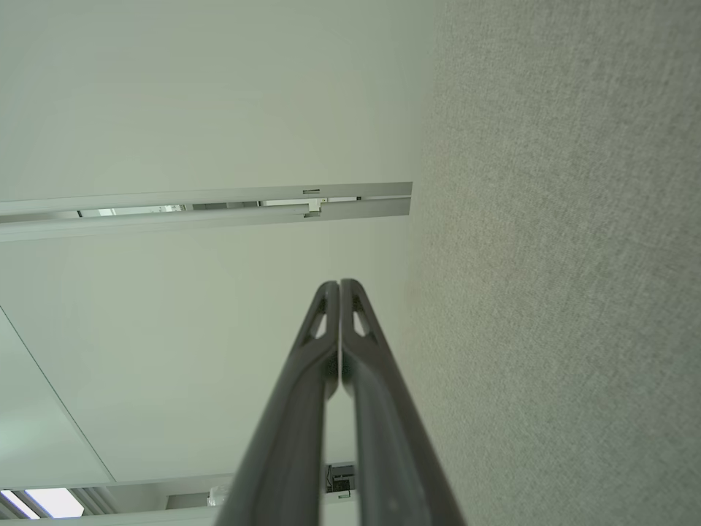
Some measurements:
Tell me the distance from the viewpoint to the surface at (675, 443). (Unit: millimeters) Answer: 140mm
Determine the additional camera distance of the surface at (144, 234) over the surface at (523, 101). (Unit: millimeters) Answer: 518mm
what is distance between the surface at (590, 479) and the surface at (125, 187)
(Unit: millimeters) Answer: 812mm
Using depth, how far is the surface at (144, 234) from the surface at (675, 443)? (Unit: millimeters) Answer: 826mm
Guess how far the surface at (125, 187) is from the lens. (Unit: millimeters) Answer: 695mm
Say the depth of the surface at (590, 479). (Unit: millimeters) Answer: 181mm
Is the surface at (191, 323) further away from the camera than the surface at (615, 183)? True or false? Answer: true
